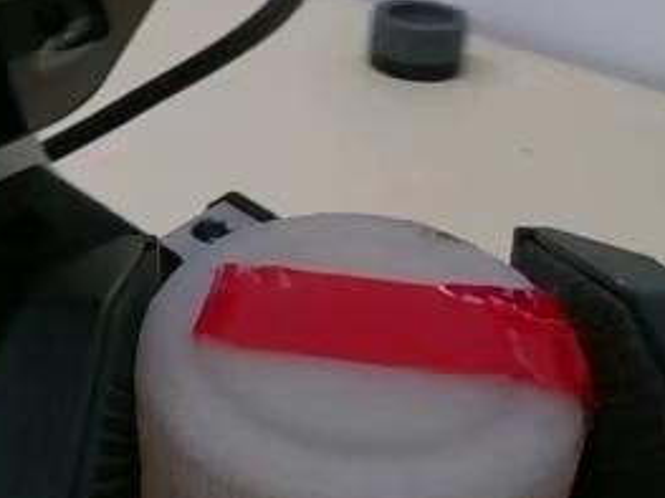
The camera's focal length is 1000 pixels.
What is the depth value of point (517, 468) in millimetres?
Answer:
76
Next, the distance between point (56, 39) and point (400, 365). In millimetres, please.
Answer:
58
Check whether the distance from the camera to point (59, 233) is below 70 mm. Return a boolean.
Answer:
false
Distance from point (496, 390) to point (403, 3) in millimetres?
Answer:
574
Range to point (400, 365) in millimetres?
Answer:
79
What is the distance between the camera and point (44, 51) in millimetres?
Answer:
111
